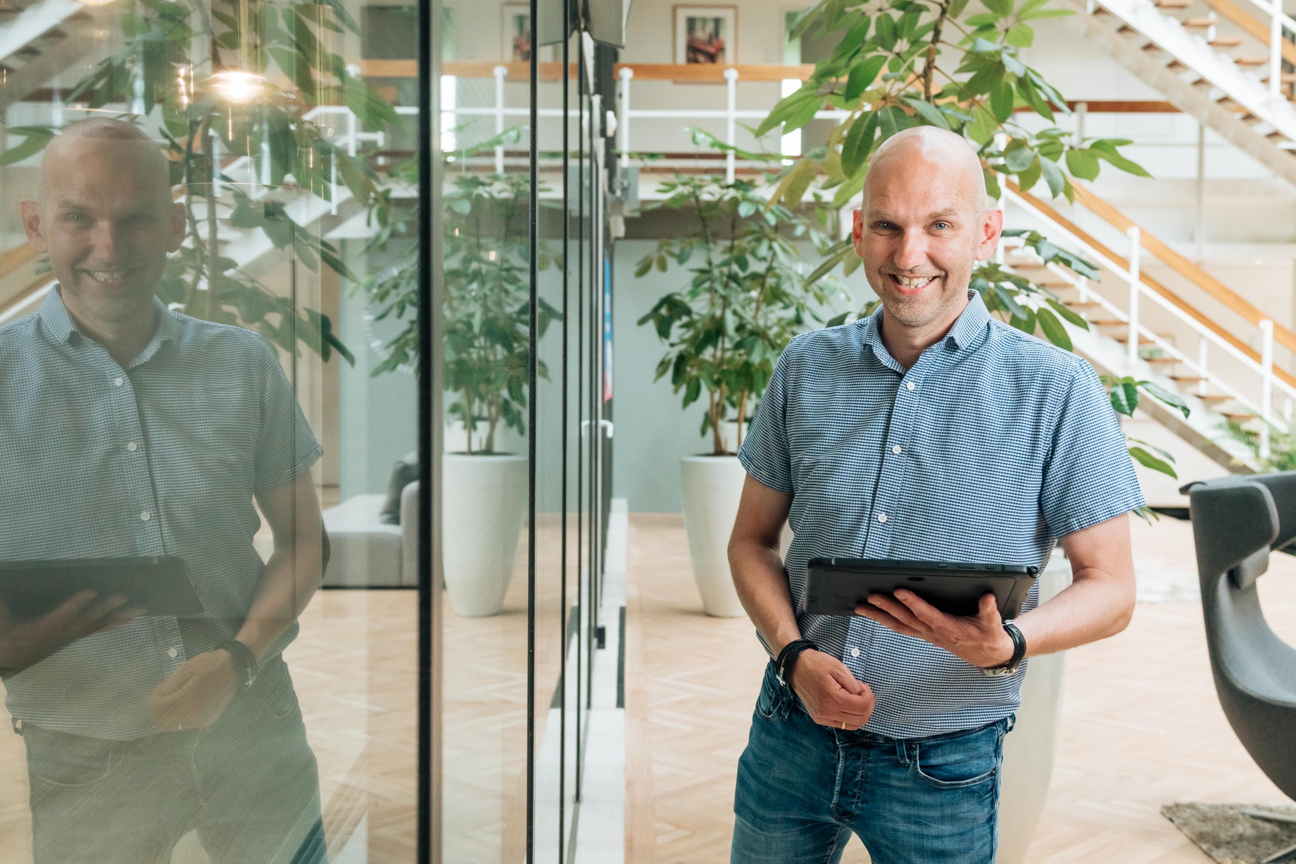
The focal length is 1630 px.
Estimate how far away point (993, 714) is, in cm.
230.0
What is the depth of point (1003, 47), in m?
3.241
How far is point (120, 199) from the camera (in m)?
1.099
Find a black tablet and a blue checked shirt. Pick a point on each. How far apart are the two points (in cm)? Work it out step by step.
Black tablet: at (918, 579), depth ≈ 207.5 cm
Blue checked shirt: at (933, 482), depth ≈ 228.0 cm
Offset across the image ≈ 13.0 cm
Depth offset = 228.0 - 207.5 = 20.5 cm
Straight-line distance = sqrt(offset across the image^2 + depth offset^2) = sqrt(13.0^2 + 20.5^2) = 24.3 cm
